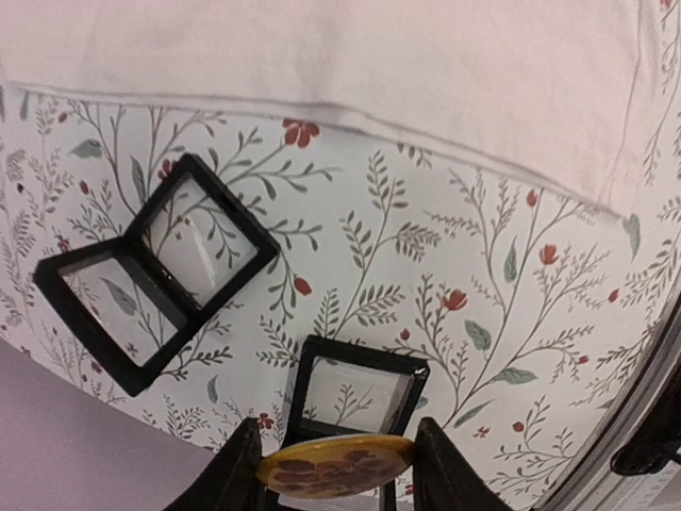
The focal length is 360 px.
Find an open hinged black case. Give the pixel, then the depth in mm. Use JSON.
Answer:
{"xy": [158, 272], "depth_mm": 187}

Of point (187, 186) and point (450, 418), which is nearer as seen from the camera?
point (187, 186)

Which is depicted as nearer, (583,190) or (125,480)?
(583,190)

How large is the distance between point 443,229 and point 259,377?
137 mm

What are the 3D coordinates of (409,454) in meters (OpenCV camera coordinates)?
(0.018, 0.052, 0.081)

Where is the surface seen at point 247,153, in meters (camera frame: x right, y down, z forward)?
(-0.045, -0.048, 0.172)

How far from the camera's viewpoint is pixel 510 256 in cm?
17.2

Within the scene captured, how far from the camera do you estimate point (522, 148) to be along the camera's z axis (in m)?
0.16

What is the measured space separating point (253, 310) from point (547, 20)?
0.22 meters

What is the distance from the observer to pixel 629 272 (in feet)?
0.54

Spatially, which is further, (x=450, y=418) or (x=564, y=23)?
(x=450, y=418)

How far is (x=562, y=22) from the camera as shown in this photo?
135mm

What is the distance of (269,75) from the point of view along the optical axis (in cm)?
15.8

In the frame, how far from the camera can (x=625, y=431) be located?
0.20 metres

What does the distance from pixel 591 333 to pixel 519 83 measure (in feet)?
0.49

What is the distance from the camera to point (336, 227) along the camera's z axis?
17.7 centimetres

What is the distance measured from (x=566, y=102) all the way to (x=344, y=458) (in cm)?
18.1

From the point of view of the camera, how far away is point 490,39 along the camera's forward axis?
14.3 centimetres

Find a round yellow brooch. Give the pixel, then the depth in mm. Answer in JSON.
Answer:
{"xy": [335, 468], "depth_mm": 78}
